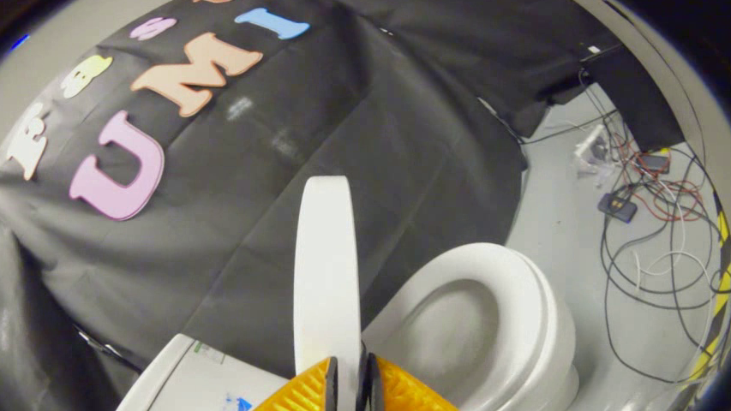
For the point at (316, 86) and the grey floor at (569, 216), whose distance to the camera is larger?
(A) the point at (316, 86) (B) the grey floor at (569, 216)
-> A
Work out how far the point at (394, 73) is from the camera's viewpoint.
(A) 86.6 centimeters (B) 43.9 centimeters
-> A
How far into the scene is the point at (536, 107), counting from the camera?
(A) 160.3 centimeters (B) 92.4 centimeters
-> B
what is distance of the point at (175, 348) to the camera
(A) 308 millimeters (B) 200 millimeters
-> A
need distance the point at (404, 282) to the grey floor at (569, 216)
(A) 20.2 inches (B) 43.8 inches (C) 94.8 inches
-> A
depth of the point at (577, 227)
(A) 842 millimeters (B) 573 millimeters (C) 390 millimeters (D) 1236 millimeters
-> B
